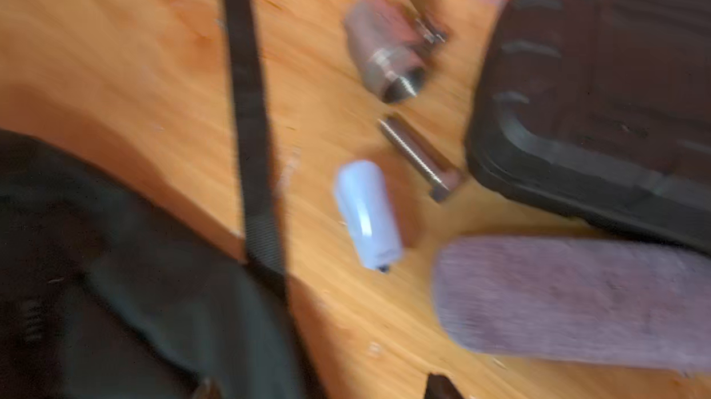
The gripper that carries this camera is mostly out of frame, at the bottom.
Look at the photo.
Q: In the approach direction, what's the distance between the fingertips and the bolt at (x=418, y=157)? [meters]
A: 0.166 meters.
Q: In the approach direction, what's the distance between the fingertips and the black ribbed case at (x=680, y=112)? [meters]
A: 0.125 meters.
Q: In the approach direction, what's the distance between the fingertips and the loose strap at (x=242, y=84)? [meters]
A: 0.223 meters.
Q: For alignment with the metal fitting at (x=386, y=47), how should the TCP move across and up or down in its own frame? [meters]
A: 0.040 meters right, 0.047 meters up.
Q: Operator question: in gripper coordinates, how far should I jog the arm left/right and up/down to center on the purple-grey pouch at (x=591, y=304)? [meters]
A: 0.135 meters right, 0.053 meters down.
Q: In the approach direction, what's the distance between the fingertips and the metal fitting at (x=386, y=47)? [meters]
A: 0.192 meters.
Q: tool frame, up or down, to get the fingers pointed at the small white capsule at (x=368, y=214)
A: Down.
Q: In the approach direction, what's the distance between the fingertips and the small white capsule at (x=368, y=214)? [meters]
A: 0.121 meters.
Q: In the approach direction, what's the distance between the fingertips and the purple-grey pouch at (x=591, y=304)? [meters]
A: 0.084 meters.
